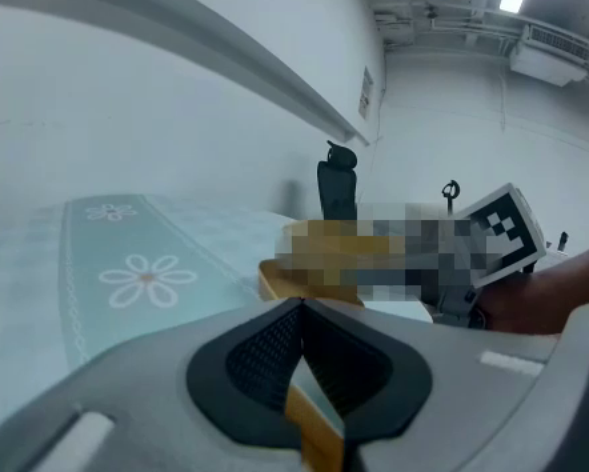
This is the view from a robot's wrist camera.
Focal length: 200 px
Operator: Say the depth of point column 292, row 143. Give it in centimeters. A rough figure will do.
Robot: 138cm
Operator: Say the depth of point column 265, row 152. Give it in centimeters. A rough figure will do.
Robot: 119cm
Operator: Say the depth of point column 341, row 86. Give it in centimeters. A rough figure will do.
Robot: 139cm
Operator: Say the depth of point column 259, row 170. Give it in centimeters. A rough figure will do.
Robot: 120cm
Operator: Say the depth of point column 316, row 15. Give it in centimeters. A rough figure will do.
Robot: 82cm
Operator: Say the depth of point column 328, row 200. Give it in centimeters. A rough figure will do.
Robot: 126cm
